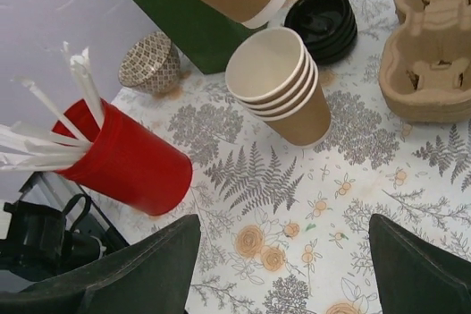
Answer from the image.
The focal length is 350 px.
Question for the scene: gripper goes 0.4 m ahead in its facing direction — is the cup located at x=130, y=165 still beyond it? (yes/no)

No.

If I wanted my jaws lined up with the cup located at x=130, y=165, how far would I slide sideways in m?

0.189 m to the left.

